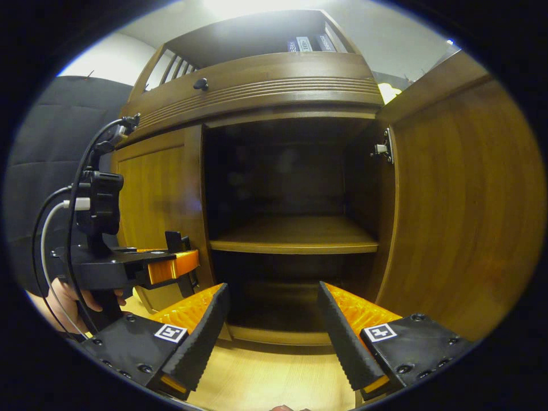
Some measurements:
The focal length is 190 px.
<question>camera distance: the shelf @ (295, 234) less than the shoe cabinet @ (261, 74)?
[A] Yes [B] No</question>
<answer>B</answer>
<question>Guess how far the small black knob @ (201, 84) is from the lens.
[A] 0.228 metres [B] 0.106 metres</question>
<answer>A</answer>
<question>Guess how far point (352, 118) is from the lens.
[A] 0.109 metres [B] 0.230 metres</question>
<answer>B</answer>
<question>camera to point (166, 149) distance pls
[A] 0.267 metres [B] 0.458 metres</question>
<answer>A</answer>
